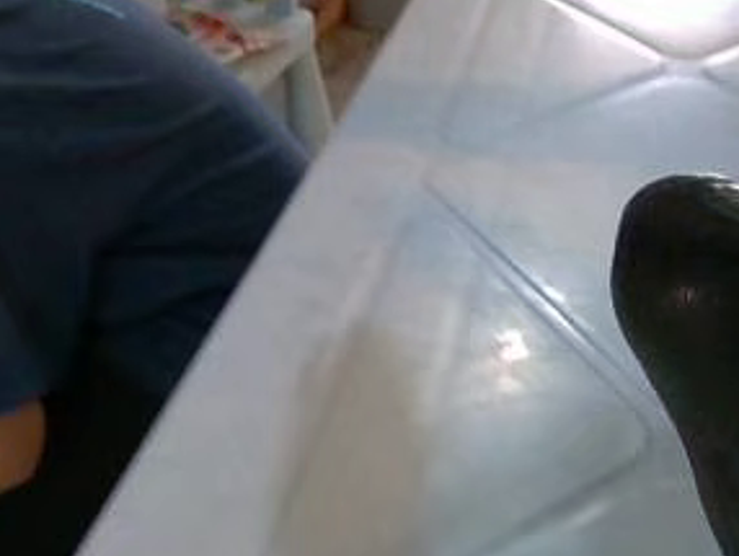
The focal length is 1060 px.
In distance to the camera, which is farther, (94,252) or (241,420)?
(94,252)

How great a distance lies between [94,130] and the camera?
0.642 metres

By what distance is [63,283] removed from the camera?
0.627m

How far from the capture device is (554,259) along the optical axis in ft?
0.841

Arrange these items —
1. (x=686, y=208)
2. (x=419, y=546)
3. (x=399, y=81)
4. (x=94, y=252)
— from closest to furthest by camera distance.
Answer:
(x=686, y=208), (x=419, y=546), (x=399, y=81), (x=94, y=252)

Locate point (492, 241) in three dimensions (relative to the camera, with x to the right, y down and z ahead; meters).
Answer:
(0.029, -0.009, 0.263)

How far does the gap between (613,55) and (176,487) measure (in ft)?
0.725

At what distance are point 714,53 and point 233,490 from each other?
0.231m

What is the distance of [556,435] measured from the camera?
209 mm

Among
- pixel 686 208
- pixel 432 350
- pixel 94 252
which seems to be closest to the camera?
pixel 686 208

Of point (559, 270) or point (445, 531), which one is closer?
point (445, 531)

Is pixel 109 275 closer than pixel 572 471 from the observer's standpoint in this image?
No

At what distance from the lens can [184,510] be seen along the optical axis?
19.5 centimetres

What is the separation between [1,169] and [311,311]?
41.4 cm

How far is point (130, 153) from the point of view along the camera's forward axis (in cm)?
65.9

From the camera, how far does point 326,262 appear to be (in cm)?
25.9

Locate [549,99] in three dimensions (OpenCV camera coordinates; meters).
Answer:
(0.054, -0.054, 0.326)

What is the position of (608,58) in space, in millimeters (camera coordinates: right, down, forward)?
(77, -72, 350)

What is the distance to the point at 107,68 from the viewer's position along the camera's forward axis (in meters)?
0.661

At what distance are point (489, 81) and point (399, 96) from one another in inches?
1.16

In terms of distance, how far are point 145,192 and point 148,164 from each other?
0.019m

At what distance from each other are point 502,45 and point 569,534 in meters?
0.212

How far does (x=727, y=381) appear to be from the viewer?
89 millimetres
